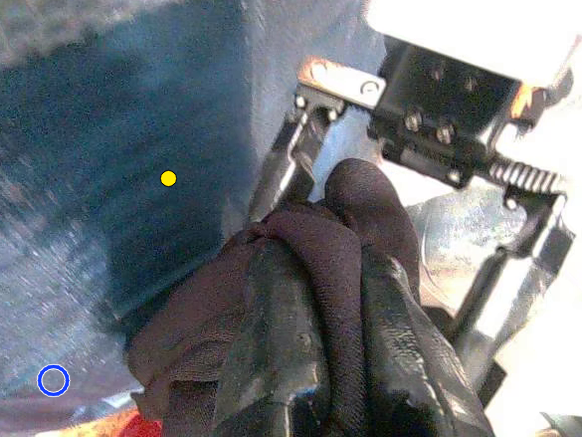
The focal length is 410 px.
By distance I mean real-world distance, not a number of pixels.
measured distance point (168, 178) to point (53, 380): 17.9 centimeters
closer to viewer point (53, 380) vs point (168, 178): point (168, 178)
